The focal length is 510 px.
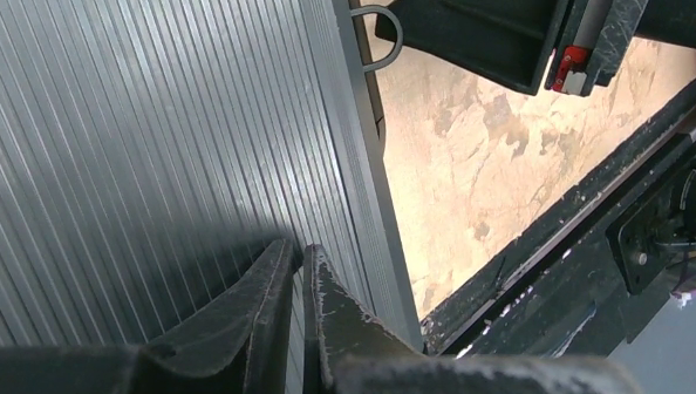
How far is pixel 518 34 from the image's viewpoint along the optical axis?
0.209m

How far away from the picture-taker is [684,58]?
1.408ft

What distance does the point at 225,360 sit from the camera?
66 millimetres

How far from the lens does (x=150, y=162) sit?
127 mm

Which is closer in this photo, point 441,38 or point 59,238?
point 59,238

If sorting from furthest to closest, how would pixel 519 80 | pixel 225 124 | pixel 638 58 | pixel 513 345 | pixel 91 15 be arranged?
pixel 638 58 > pixel 513 345 > pixel 519 80 > pixel 225 124 > pixel 91 15

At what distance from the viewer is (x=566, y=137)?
1.205 ft

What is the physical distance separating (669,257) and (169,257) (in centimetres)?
45.3

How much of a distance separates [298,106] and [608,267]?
1.171 feet

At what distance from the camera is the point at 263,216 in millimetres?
147

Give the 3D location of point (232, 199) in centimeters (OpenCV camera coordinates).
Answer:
(-3.3, 0.1, 14.1)

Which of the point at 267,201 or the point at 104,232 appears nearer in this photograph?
the point at 104,232

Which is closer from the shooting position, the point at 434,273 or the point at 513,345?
the point at 434,273

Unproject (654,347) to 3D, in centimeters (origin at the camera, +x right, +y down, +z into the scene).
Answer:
(27.3, 13.4, 47.1)

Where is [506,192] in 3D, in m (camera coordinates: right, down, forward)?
(0.106, -0.003, 0.346)

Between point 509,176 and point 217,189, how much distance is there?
25.1 cm

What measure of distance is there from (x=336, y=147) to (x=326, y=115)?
0.010 metres

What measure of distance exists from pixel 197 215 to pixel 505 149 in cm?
25.0

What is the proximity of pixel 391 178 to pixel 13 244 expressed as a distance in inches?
8.18

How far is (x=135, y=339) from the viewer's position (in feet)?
0.440

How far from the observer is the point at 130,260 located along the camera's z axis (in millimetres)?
129

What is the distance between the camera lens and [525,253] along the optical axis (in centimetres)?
36.9

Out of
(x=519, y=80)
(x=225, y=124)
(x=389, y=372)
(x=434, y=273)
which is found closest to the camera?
(x=389, y=372)
